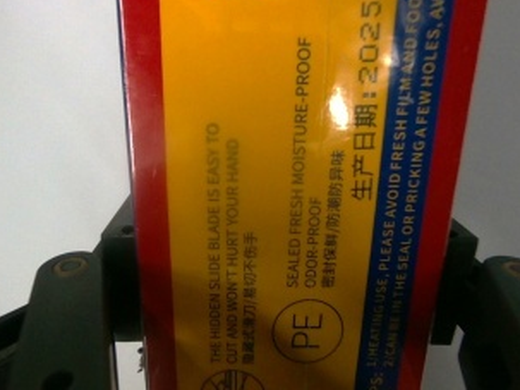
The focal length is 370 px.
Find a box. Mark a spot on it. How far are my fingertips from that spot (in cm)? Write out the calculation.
Where the fingertips would meet: pixel (262, 205), depth: about 11.2 cm
Box: pixel (301, 76), depth: about 6.0 cm
Forward = object depth - fingertip depth = 6.0 - 11.2 = -5.2 cm
Right of the fingertips: about 0.2 cm
Down from the fingertips: about -2.4 cm
Total distance = sqrt(forward^2 + right^2 + down^2) = sqrt((-5.2)^2 + 0.2^2 + (-2.4)^2) = 5.7 cm
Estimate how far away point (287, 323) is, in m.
0.072
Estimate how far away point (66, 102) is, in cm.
17.2
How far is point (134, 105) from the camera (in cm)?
6.2
